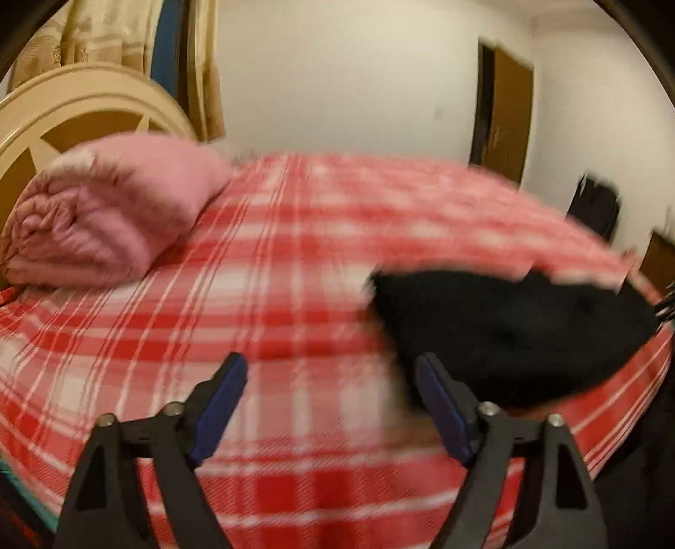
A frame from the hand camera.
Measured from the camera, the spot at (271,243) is 37.9 centimeters away.
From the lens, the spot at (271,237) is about 39.8 centimeters away.
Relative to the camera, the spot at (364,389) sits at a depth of 18.8 centimeters.
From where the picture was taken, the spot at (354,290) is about 29.3 centimeters away.
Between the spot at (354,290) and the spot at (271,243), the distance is 15.9 centimeters.
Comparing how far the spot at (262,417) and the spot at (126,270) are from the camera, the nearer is the spot at (262,417).
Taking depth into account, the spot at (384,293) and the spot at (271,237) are 22.9 centimeters apart.
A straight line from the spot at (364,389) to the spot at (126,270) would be 32.9 centimeters long.
